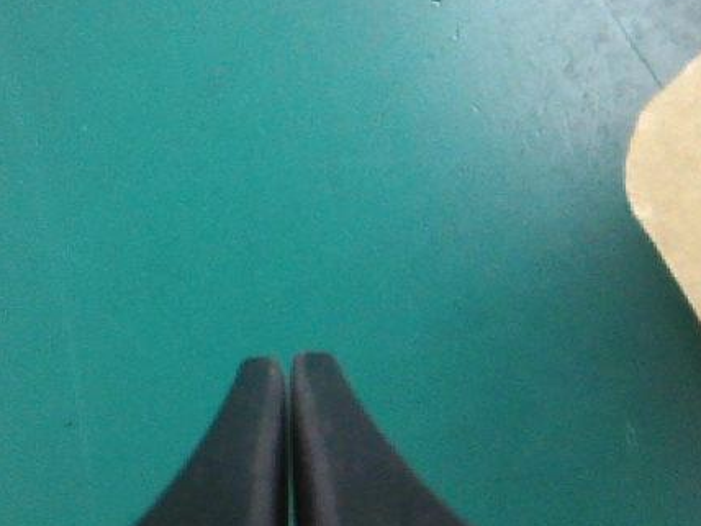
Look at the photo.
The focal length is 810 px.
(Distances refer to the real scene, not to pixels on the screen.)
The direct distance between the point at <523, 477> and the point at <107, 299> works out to 15.2 cm.
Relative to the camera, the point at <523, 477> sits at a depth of 24.9 cm.
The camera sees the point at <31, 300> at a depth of 30.1 cm.
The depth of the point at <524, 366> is 24.6 cm.
